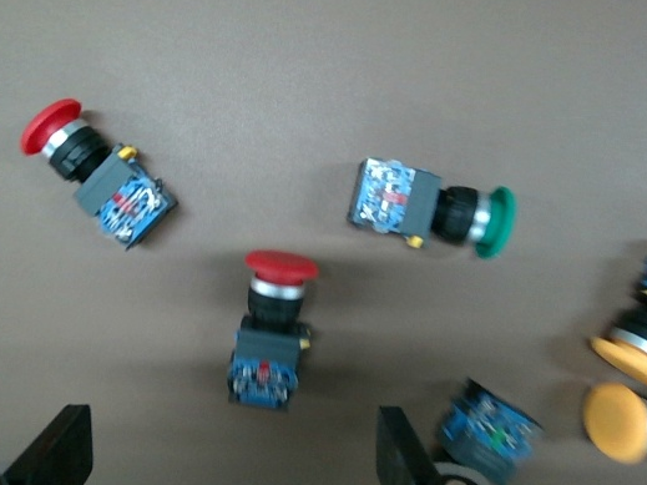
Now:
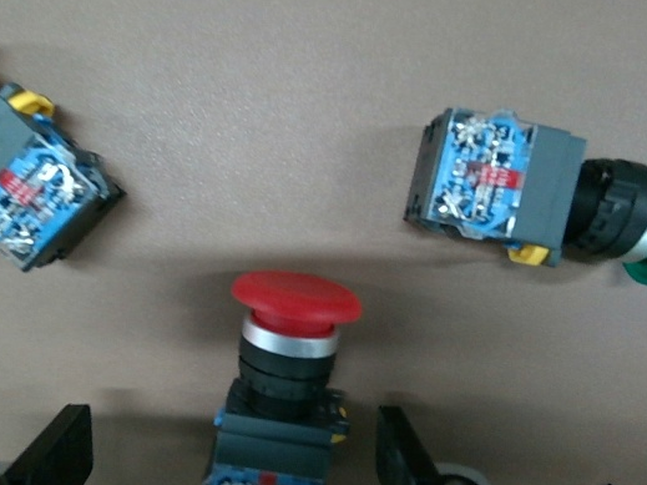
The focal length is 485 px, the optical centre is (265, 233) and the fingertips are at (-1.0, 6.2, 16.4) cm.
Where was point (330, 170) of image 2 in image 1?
[303, 189]
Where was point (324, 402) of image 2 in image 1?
[297, 325]
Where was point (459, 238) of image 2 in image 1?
[375, 232]
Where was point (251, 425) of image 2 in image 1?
[255, 335]
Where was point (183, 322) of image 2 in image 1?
[214, 281]
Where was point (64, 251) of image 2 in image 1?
[143, 238]
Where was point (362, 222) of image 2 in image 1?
[321, 221]
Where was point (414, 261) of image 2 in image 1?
[353, 244]
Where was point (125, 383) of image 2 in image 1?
[178, 319]
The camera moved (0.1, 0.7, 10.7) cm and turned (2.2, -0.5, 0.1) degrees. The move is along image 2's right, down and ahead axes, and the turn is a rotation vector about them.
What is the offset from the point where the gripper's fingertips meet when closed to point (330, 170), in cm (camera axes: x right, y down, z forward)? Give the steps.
In image 1: (303, 189)
Lens distortion: small
With the camera's turn undone = (303, 189) rotated by (-2.2, 0.5, -0.1) degrees = (307, 208)
Parallax in y = 208 − 170 = 38 px
Pixels from centre = 208 − 233 = -25 px
Depth = (focal length × move down − pixels from centre × move ahead) / parallax = (485 × 0.7 − (-25) × 10.7) / 38 = (339.5 − (-267.5)) / 38 = 607 / 38 = 16.0 cm
Right of the camera = (x − centre x) × depth / focal length = (330 − 265) × 16.0 / 485 = 2.1 cm
Down from the camera = (y − centre y) × depth / focal length = (170 − 233) × 16.0 / 485 = -2.1 cm
Offset = (right, down, depth) − fingertips = (2.1, -2.1, 16.0) − (-1.0, 6.2, 16.4) = (3.1, -8.3, -0.4) cm
Between the fingers? no
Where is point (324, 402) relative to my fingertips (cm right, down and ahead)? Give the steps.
In image 1: (297, 325)
Lens distortion: small
With the camera's turn undone = (297, 325) rotated by (-2.2, 0.5, -0.1) degrees = (302, 344)
Parallax in y = 344 − 402 = -58 px
Pixels from centre = 344 − 233 = 111 px
Depth = (focal length × move down − pixels from centre × move ahead) / parallax = (485 × 0.7 − 111 × 10.7) / (-58) = (339.5 − 1187.7) / (-58) = -848.2 / (-58) = 14.6 cm
Right of the camera = (x − centre x) × depth / focal length = (324 − 265) × 14.6 / 485 = 1.8 cm
Down from the camera = (y − centre y) × depth / focal length = (402 − 233) × 14.6 / 485 = 5.1 cm
Offset = (right, down, depth) − fingertips = (1.8, 5.1, 14.6) − (-1.0, 6.2, 16.4) = (2.8, -1.1, -1.8) cm
Between the fingers? maybe
